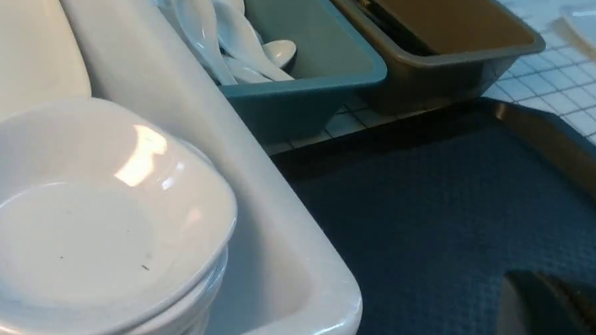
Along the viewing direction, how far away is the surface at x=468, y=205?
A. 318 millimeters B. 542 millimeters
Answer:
B
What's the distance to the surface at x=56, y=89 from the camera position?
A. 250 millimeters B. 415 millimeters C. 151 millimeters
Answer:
B
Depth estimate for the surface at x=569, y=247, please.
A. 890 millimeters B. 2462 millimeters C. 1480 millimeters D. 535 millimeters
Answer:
D
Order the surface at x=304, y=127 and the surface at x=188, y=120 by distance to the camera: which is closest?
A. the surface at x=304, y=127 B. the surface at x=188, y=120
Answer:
B
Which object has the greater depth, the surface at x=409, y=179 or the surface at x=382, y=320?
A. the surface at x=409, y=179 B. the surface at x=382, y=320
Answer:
A
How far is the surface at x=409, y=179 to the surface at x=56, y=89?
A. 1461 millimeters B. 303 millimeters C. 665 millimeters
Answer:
B
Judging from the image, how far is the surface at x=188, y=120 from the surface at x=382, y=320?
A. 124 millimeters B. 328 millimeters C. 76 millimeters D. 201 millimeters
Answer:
D
